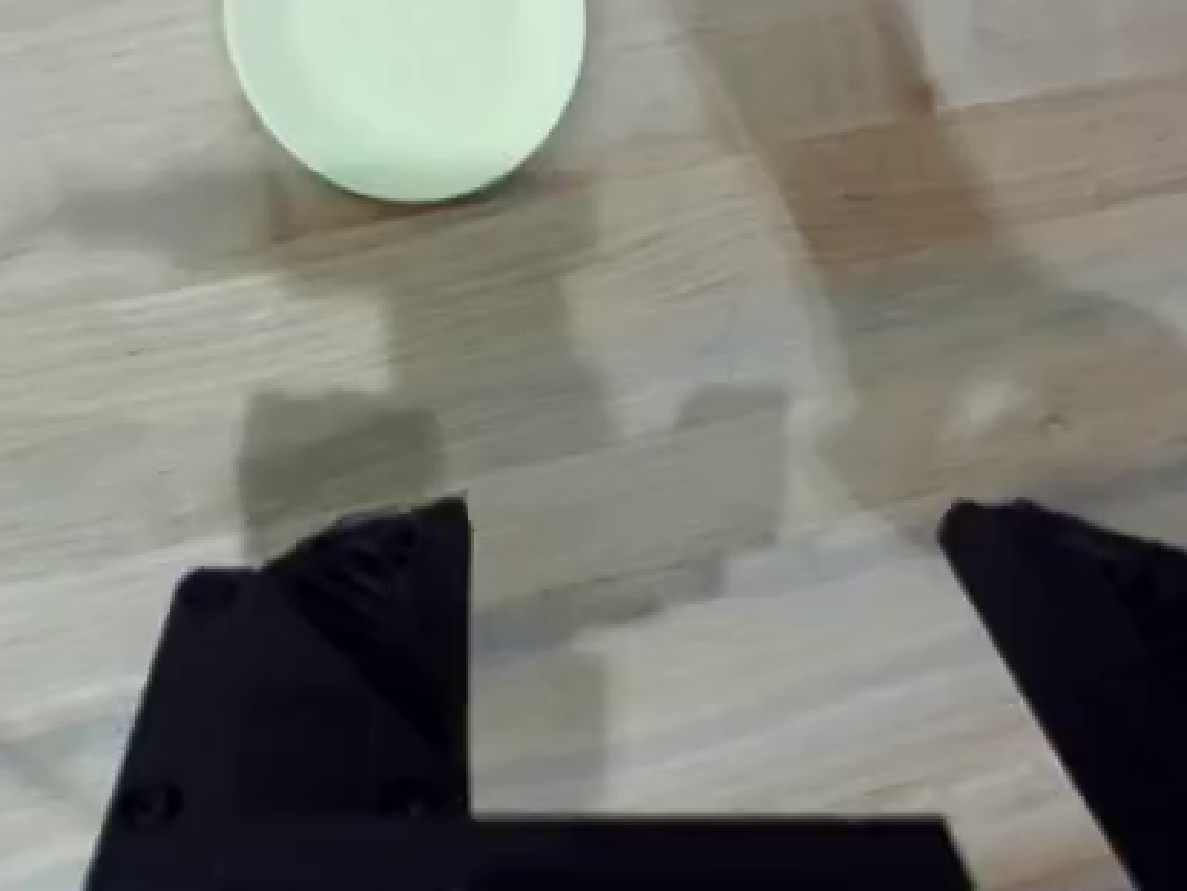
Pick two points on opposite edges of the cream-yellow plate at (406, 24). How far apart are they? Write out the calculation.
True size ≈ 11.1 cm
Edge pixels: (234, 61), (582, 61)
Size in pixels = 582 − 234 = 348 px
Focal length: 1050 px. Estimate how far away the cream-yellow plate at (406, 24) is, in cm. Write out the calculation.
Distance from the camera = focal length × true size ÷ size in pixels = 1050 × 11.1 ÷ 348 = 33.5 cm
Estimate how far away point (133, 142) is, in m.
0.332
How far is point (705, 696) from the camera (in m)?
0.390
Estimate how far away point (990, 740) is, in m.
0.411
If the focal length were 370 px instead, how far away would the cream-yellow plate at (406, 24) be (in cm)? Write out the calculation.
Distance from the camera = focal length × true size ÷ size in pixels = 370 × 11.1 ÷ 348 = 11.8 cm
